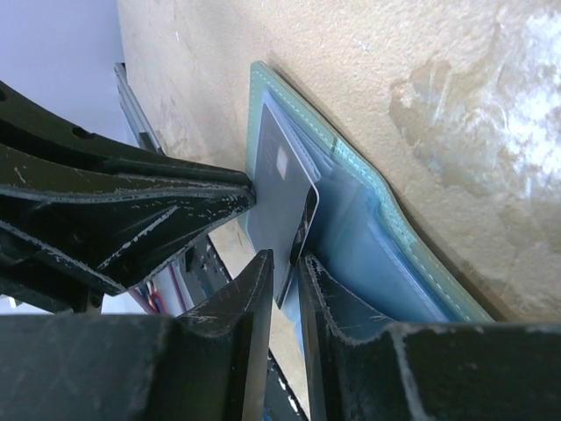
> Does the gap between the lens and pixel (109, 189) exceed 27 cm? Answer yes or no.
No
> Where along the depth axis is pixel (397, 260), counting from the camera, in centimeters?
9.3 cm
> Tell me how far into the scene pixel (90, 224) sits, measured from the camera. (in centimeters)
15.5 cm
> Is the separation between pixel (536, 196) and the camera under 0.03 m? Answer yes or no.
No
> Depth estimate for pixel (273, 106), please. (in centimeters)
13.4 cm
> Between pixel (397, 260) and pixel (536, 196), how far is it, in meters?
0.036 m
